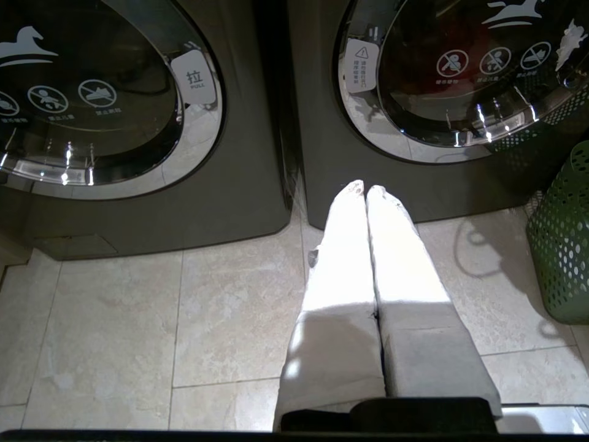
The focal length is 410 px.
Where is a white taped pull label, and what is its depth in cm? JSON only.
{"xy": [188, 65], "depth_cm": 62.1}
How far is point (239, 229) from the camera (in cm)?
108.2
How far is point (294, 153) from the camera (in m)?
1.046
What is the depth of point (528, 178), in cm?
103.3
